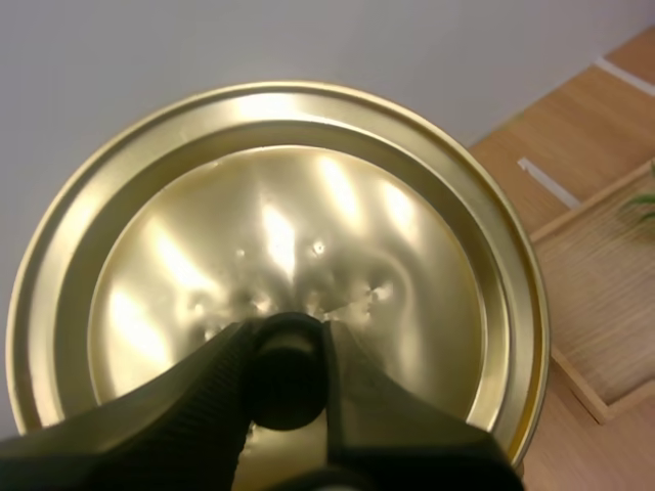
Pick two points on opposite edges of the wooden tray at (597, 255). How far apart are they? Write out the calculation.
Actual size ≈ 20.4 cm
Opposite edges: (593, 196), (593, 415)
Apparent size = 415 - 196 = 219 px
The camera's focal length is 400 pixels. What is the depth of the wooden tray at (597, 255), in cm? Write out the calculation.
Distance from the camera = focal length · actual size / apparent size = 400 · 20.4 / 219 = 37.3 cm
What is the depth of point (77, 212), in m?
0.140
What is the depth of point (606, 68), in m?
0.481
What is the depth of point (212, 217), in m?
0.153
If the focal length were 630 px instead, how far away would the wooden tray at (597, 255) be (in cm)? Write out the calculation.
Distance from the camera = focal length · actual size / apparent size = 630 · 20.4 / 219 = 58.7 cm
